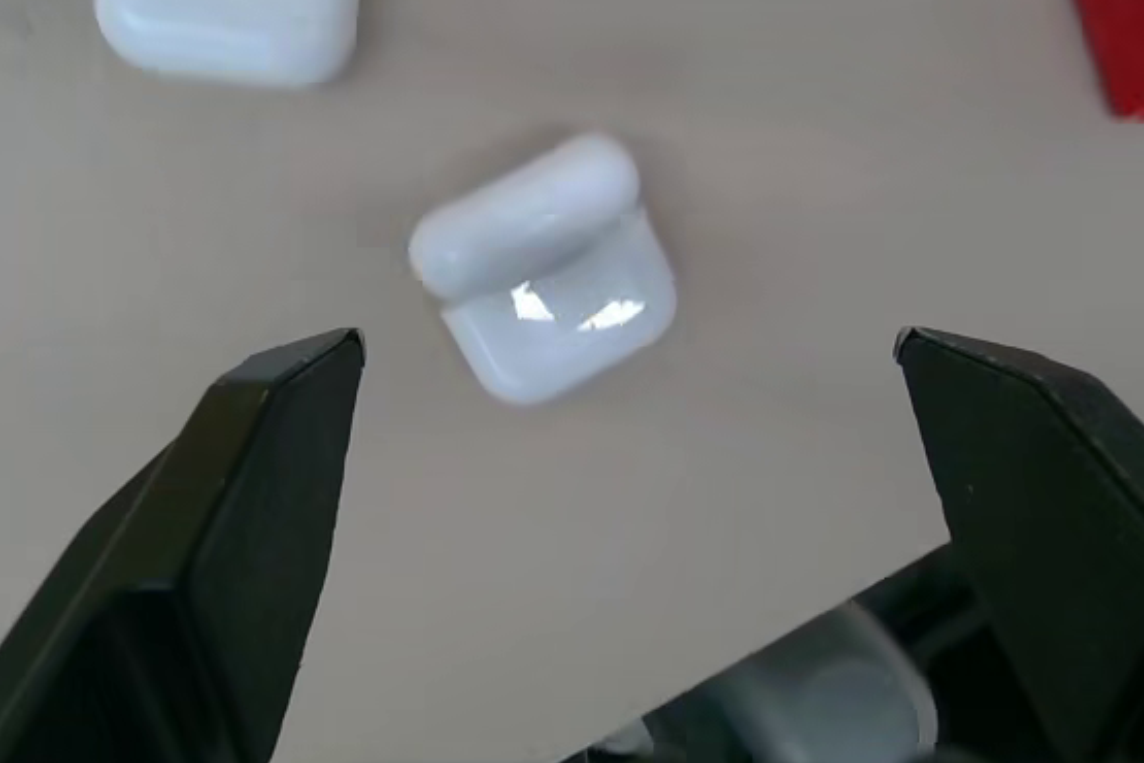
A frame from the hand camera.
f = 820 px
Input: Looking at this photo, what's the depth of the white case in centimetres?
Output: The camera depth at the white case is 17.2 centimeters.
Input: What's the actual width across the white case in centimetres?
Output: The estimated width of the white case is 4.8 centimeters.
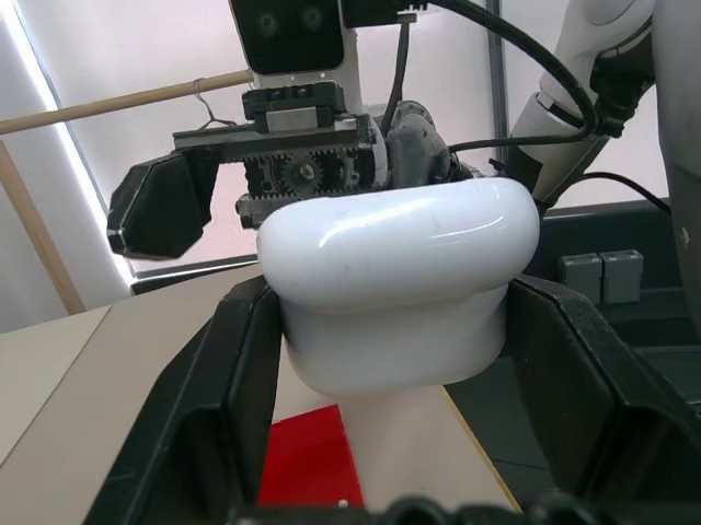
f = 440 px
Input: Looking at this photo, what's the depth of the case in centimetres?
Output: The camera depth at the case is 7.8 centimeters.
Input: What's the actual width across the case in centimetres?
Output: The estimated width of the case is 4.7 centimeters.
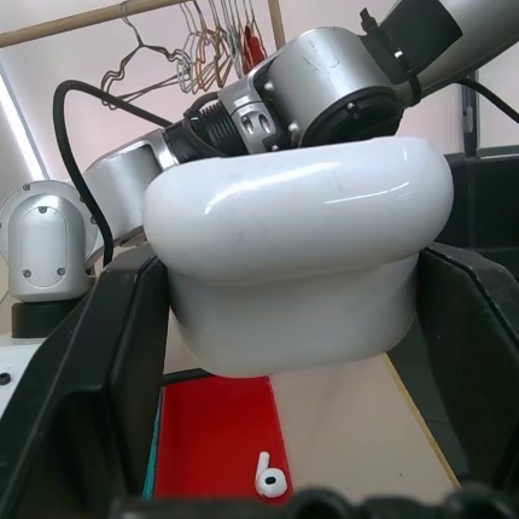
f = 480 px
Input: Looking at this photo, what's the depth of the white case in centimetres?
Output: The camera depth at the white case is 7.9 centimeters.
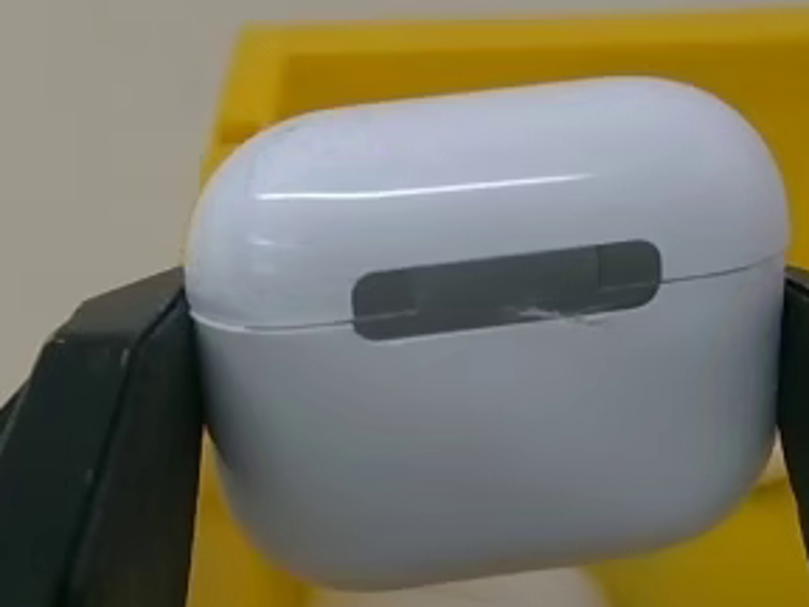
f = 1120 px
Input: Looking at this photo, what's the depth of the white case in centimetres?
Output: The camera depth at the white case is 8.7 centimeters.
